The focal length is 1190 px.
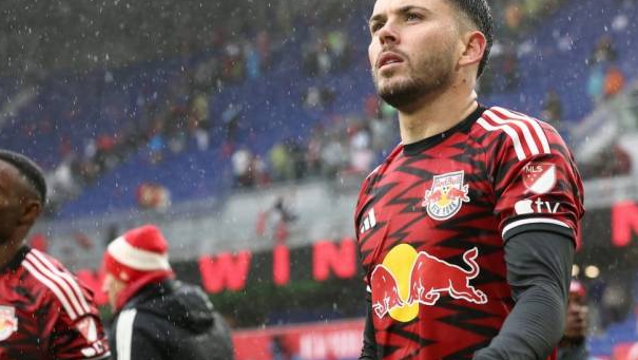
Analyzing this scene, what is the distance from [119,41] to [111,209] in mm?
4873

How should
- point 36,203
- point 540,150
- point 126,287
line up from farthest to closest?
point 126,287
point 36,203
point 540,150

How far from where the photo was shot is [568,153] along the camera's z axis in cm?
249

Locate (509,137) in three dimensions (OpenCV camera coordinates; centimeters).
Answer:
(40, -9, 249)

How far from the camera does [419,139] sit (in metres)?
2.73

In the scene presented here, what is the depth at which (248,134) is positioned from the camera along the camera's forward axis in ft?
74.1

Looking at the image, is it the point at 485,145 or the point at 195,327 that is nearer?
the point at 485,145

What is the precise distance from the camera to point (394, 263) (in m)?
2.62

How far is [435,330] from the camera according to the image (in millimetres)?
2523

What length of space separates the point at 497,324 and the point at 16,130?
2383 cm

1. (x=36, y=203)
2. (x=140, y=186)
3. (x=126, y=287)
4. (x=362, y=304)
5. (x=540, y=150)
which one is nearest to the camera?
(x=540, y=150)

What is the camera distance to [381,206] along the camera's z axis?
2.72m

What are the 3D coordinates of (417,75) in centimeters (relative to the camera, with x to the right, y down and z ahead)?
(22, -23, 268)

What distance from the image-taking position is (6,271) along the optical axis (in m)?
4.21

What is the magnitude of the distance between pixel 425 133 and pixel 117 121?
22.3 m

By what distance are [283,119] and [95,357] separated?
18488 mm

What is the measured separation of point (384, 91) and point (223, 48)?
2228cm

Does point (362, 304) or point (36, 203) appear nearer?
point (36, 203)

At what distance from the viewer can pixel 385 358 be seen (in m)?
2.66

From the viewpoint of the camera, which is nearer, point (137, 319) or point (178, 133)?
point (137, 319)

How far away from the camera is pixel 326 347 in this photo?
1775 cm

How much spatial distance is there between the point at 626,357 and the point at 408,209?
13.4 metres

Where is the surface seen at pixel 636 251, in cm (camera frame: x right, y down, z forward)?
(435, 98, 1649)
